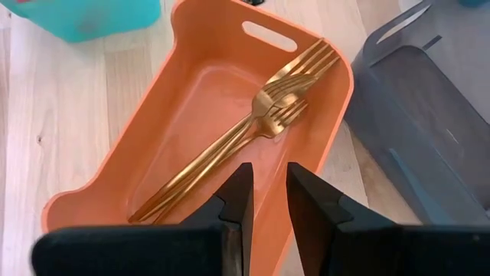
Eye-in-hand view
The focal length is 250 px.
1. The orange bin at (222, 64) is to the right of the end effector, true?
nope
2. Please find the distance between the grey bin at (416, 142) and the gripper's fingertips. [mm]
It's 139 mm.
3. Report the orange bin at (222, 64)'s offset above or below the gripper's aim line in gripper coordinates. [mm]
It's 37 mm up in the gripper's frame.
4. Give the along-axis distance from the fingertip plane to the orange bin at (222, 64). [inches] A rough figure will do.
Around 7 in to go.
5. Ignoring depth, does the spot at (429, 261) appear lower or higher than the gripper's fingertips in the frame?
In the frame, the spot at (429, 261) appears lower than the gripper's fingertips.
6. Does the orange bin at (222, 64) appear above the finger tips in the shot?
Yep.
